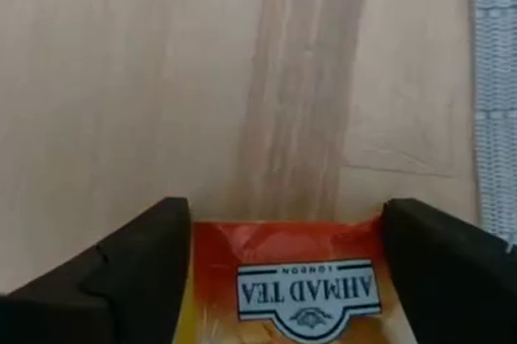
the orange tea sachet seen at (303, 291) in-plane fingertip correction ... Right by 0.1 inches and down by 0.4 inches.
